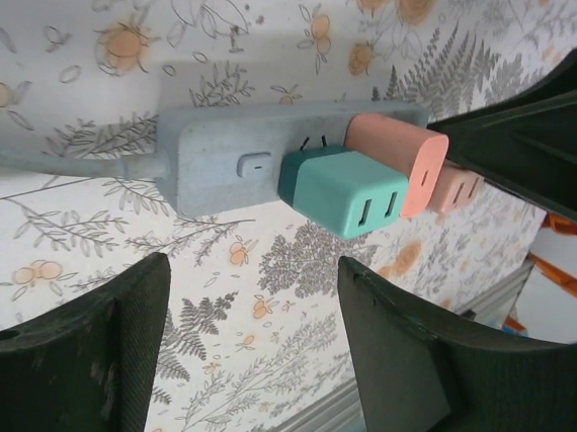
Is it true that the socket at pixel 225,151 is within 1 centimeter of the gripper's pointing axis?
No.

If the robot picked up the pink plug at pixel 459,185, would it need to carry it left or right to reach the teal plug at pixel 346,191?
left

